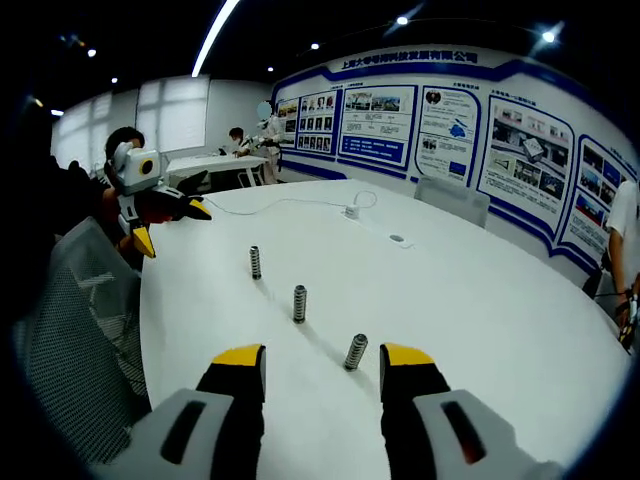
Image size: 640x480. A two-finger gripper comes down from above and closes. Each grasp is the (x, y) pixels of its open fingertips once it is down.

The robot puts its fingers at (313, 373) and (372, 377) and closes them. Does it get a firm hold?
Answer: No

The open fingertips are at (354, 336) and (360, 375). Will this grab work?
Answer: Yes

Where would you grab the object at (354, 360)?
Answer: [[327, 354], [381, 354]]

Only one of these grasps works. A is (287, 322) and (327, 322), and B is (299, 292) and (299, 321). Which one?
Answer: B

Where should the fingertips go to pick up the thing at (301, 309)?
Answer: [[281, 310], [318, 304]]

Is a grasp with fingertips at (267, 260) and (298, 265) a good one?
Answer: No

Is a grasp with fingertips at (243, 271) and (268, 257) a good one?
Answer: Yes

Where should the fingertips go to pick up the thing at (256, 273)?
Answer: [[244, 265], [266, 263]]

